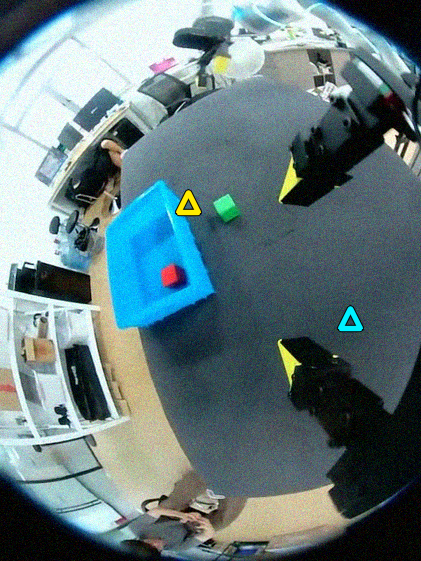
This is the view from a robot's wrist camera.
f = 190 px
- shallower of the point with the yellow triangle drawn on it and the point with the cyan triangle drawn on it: The point with the cyan triangle drawn on it
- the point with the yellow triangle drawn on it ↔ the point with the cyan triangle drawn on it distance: 35.4 cm
